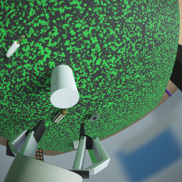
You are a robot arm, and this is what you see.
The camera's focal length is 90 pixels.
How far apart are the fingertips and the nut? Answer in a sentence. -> From the fingertips, the distance to the nut comes to 10.0 cm.
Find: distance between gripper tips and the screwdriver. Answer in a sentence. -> The straight-line distance between the gripper tips and the screwdriver is 4.2 cm.
